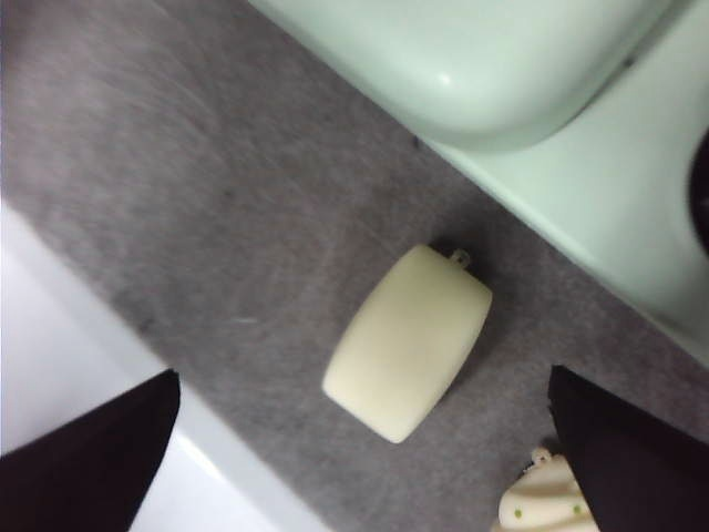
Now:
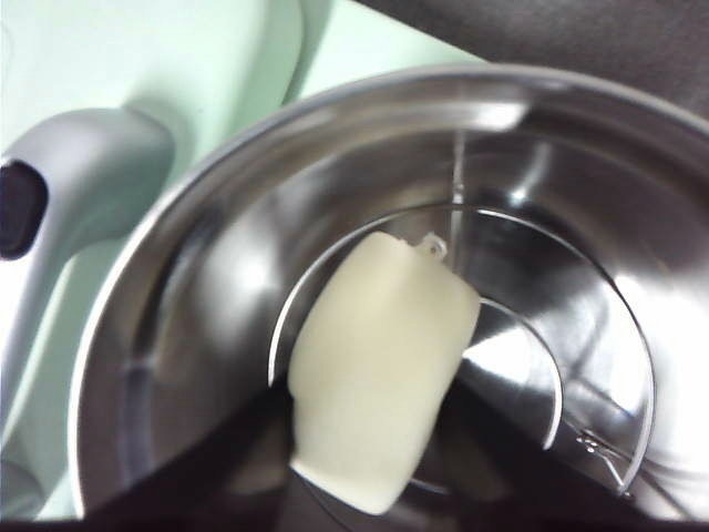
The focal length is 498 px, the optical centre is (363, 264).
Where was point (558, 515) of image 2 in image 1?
on the gripper
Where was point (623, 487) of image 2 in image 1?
out of view
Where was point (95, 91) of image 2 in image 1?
out of view
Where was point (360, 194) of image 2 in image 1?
out of view
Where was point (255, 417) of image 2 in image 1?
on the gripper
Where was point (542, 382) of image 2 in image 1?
out of view
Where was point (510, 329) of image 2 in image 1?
out of view
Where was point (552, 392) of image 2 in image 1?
out of view
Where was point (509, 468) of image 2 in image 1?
on the gripper
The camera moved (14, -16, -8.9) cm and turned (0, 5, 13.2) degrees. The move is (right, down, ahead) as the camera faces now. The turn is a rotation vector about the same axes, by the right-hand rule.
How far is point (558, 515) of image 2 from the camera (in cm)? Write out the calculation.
Match in image 1: it moves with the camera, so can't triangulate
Estimated depth: about 6.6 cm
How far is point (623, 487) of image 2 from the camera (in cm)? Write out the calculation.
Match in image 1: out of view, so can't triangulate
Estimated depth: about 15.4 cm
